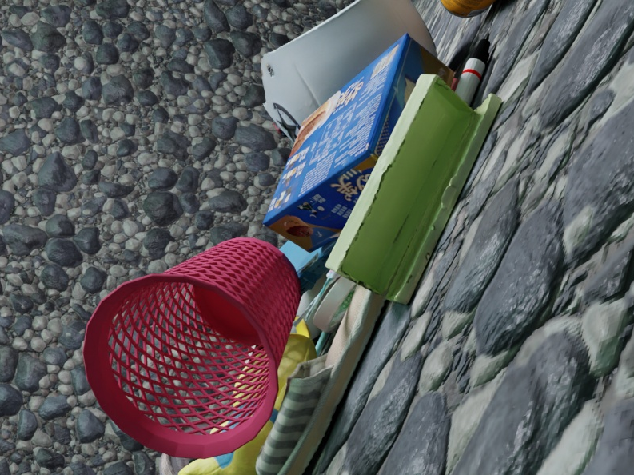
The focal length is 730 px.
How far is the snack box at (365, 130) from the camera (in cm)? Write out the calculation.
Opposite edges: (420, 45), (280, 235)
Actual span ≈ 24.6 cm
Apparent span = √((420 − 280)² + (235 − 45)²) = 236 px
Distance = focal length × actual span ÷ apparent span = 730 × 24.6 ÷ 236 = 76.1 cm
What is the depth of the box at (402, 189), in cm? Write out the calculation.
Opposite edges: (490, 94), (387, 300)
Actual span ≈ 19.6 cm
Apparent span = √((490 − 387)² + (300 − 94)²) = 230 px
Distance = focal length × actual span ÷ apparent span = 730 × 19.6 ÷ 230 = 62.2 cm
